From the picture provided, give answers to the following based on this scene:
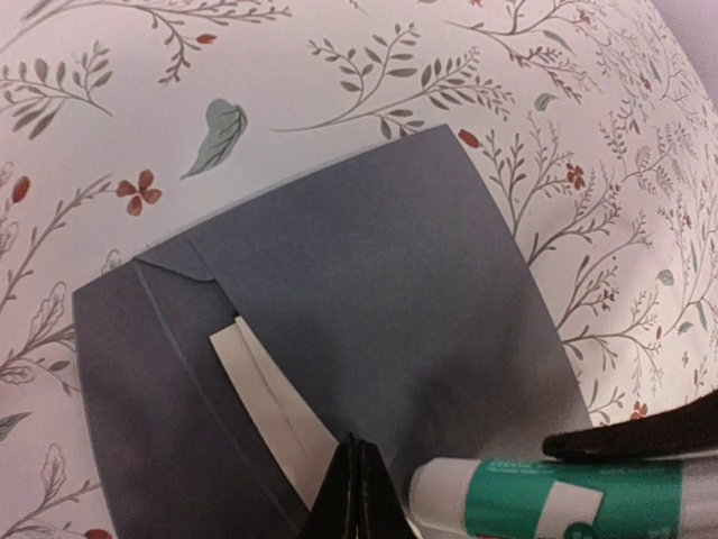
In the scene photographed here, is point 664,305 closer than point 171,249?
No

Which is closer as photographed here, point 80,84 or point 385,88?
point 80,84

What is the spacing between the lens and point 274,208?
0.336ft

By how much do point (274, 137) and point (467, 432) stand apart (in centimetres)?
10.7

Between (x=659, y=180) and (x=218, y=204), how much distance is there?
25.4 cm

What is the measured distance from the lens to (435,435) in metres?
0.104

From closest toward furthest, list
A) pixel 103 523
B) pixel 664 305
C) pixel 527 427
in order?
pixel 103 523 → pixel 527 427 → pixel 664 305

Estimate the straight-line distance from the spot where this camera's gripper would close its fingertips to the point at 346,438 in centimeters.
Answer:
0.6

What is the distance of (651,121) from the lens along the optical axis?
205 mm

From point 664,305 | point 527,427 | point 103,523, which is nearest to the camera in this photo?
point 103,523

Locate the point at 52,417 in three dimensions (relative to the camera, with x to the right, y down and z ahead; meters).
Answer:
(-0.079, 0.040, 0.072)

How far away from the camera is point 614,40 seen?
0.215m

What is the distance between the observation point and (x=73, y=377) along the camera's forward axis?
3.02 inches

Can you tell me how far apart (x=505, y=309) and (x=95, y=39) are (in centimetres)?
16.6

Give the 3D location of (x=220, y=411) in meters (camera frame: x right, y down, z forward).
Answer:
(-0.034, 0.037, 0.087)

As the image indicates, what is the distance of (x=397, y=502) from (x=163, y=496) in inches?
2.37

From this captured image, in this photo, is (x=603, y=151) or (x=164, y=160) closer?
(x=164, y=160)

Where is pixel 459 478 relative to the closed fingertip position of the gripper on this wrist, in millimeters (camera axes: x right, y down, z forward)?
(24, -1, -15)

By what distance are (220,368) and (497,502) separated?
0.237ft

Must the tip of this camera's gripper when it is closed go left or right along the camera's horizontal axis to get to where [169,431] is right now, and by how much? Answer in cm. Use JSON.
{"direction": "left", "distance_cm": 4.6}

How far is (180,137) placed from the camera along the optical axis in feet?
0.321

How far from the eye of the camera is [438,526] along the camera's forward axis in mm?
80

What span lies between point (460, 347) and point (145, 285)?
0.091 m

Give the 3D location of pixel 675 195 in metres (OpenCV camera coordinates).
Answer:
(0.221, -0.047, 0.197)

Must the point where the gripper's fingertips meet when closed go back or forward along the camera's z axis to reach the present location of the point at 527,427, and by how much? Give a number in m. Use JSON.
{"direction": "forward", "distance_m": 0.021}

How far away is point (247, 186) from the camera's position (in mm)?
102

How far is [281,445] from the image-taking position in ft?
0.295
